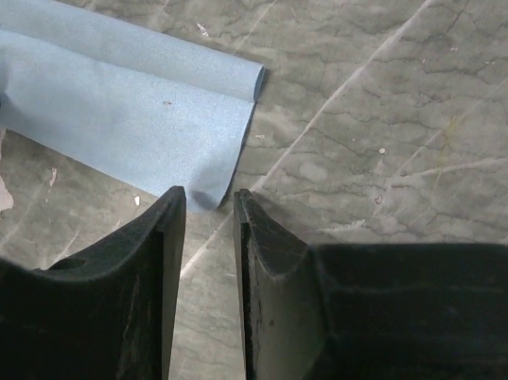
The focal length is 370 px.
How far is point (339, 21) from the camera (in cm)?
12.8
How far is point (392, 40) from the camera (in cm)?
12.4
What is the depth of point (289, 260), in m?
0.074
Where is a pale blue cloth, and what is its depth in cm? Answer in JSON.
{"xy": [144, 105], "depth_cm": 15.7}
